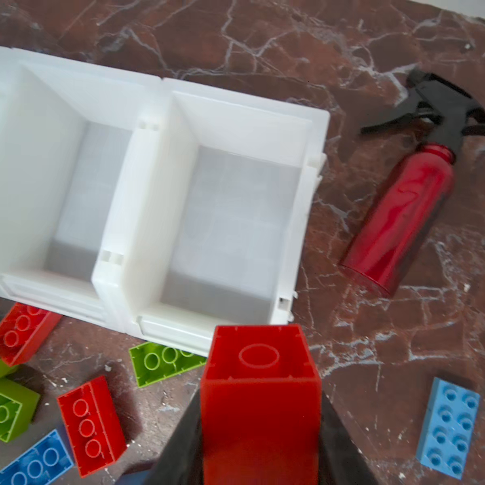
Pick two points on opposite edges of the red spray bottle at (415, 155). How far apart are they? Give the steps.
Real size ≈ 17.5 cm
Edge pixels: (341, 263), (462, 89)
Size in the image = √((462 - 341)² + (263 - 89)²) = 212 px
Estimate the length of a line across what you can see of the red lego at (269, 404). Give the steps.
Real size ≈ 3.2 cm
Edge pixels: (201, 404), (320, 404)
Size in the image = 320 - 201 = 119 px
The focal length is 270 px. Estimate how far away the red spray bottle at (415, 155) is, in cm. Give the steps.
Depth = focal length · real size / size in the image = 270 · 17.5 / 212 = 22.3 cm
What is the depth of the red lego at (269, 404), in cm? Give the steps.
Depth = focal length · real size / size in the image = 270 · 3.2 / 119 = 7.3 cm
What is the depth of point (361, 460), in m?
0.062
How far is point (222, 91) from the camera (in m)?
0.190
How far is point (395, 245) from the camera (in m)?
0.202
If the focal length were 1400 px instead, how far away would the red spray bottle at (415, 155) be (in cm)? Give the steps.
Depth = focal length · real size / size in the image = 1400 · 17.5 / 212 = 115.6 cm
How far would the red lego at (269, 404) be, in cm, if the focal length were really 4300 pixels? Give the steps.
Depth = focal length · real size / size in the image = 4300 · 3.2 / 119 = 115.6 cm
